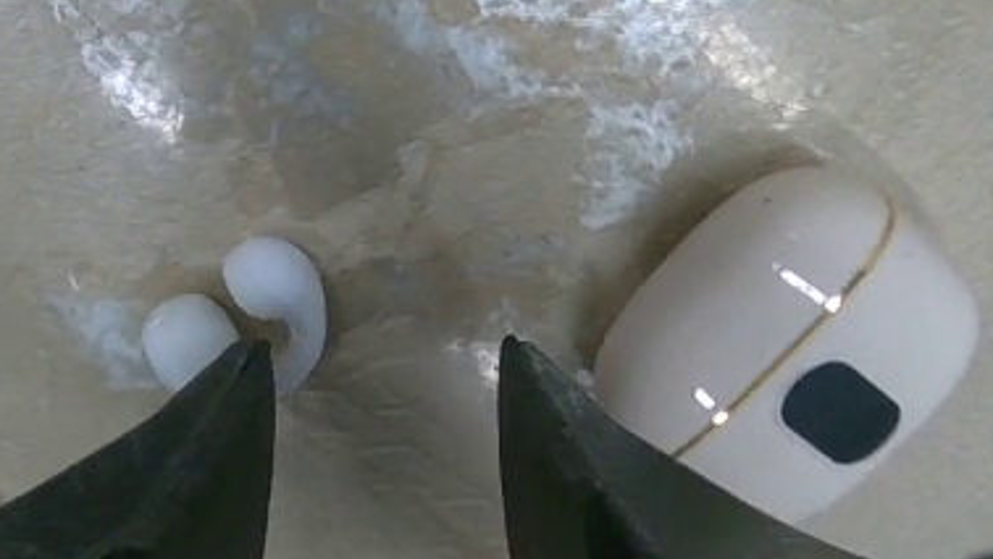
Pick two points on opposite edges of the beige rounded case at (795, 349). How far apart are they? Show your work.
Actual size ≈ 4.3 cm
Edges: (681, 244), (898, 443)
Size in pixels = √((898 - 681)² + (443 - 244)²) = 294 px
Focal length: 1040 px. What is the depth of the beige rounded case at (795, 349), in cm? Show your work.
Distance = focal length · actual size / size in pixels = 1040 · 4.3 / 294 = 15.2 cm
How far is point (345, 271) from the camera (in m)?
0.160
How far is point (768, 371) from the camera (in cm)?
14.3
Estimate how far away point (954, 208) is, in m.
0.161
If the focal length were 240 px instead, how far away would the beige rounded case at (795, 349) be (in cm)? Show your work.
Distance = focal length · actual size / size in pixels = 240 · 4.3 / 294 = 3.5 cm
